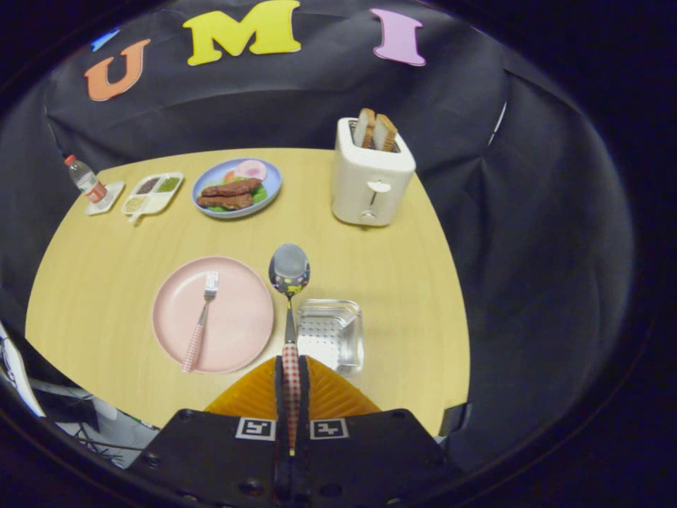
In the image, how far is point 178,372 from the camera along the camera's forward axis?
228mm

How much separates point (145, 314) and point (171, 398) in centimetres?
17.3

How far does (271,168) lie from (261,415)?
0.533 meters

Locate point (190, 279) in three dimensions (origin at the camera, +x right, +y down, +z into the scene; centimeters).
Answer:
(-24.4, 4.9, 31.7)

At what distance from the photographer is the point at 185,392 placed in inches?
8.36

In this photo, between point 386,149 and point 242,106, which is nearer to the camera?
point 386,149

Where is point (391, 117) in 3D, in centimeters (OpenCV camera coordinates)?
(19.7, -50.4, 59.5)

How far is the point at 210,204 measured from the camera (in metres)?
0.394

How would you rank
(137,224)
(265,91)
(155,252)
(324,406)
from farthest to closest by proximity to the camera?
1. (265,91)
2. (137,224)
3. (155,252)
4. (324,406)

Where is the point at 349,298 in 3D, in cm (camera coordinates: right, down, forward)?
(1.8, 8.0, 35.3)

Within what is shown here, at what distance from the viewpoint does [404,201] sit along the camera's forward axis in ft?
1.689

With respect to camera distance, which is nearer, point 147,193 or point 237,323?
point 237,323

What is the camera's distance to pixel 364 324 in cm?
33.1

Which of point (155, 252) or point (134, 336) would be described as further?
point (155, 252)

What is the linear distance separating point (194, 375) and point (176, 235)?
1.016 feet

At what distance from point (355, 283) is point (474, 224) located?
70.9cm

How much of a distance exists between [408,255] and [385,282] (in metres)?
0.085

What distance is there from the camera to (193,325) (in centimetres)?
27.9

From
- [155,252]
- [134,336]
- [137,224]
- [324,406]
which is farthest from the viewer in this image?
[137,224]

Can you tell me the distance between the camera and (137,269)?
30.8cm

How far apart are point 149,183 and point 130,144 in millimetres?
363

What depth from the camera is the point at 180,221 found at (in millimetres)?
392

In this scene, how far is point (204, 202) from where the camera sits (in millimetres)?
392
